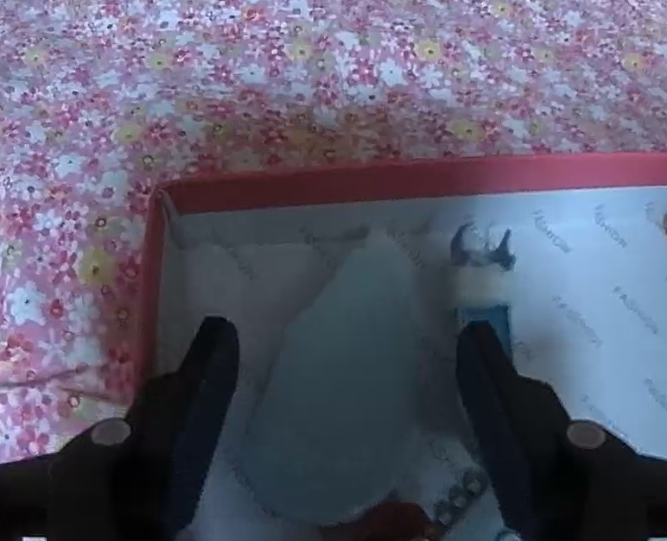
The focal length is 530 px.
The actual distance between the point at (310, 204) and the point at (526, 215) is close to 3 in.
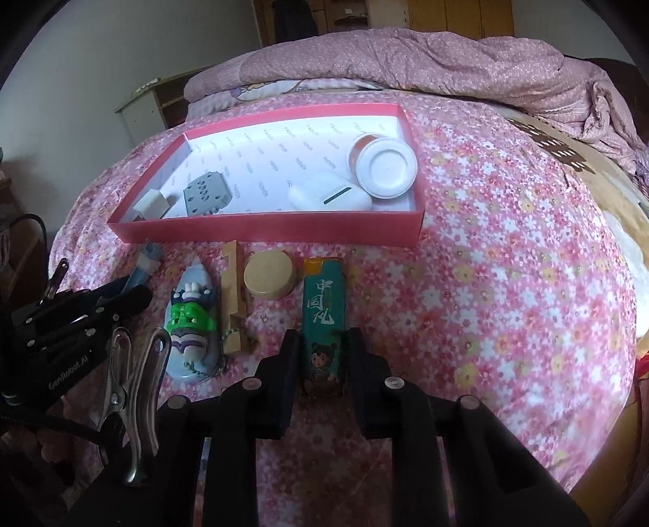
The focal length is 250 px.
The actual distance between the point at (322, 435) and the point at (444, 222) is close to 6 in.
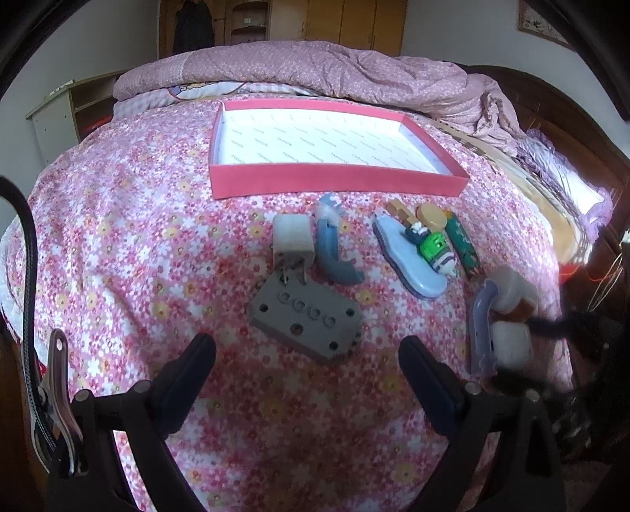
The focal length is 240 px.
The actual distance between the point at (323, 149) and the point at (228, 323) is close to 9 in.
